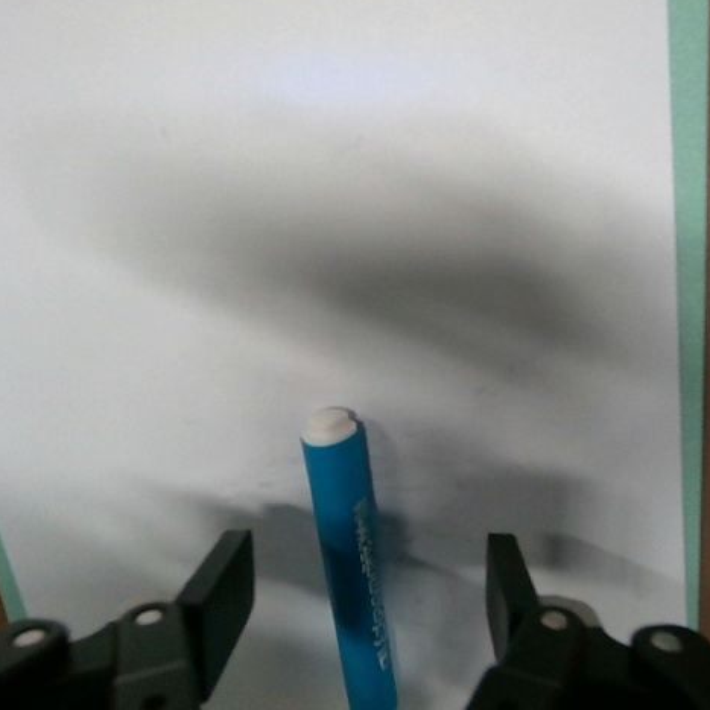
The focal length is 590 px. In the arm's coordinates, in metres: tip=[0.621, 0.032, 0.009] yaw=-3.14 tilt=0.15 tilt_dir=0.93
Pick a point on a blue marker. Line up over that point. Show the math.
Blue marker: pixel (348, 543)
Going straight down, the gripper lands at: (374, 561)
Error right in the image ≈ -0.007 m
Error up in the image ≈ 0.006 m
Image right, in the arm's axes = (cos(yaw), sin(yaw)) = (cos(-3.14), sin(-3.14)) = (-1.000, -0.002)
Image up, in the arm's axes = (-sin(yaw), cos(yaw)) = (0.002, -1.000)
Move = error right * image right + error up * image up = -0.007 * (-1.000, -0.002) + 0.006 * (0.002, -1.000) = (0.007, -0.006) m
New position = tip + move = (0.621, 0.032) + (0.007, -0.006) = (0.628, 0.026) m
Distance to move = sqrt(0.007^2 + (-0.006)^2) = 0.009 m
Lined up before the move (within 0.02 m)? 0.009 < 0.02, so yes
